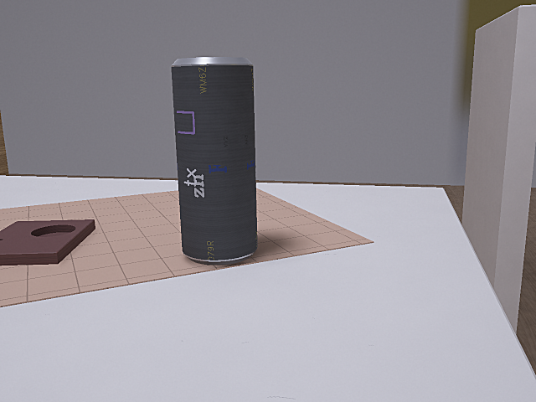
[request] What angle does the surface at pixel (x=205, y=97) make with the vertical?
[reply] Approx. 0°
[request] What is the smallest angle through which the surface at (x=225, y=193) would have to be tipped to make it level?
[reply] Approx. 90°
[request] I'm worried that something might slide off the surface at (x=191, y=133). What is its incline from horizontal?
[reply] Approx. 90°
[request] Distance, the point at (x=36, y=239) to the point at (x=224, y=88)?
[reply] Approx. 19 centimeters
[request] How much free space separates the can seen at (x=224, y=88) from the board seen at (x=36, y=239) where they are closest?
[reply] Approx. 8 centimeters
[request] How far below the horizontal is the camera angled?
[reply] Approx. 13°
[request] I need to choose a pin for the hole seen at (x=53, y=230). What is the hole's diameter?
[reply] Approx. 3 centimeters
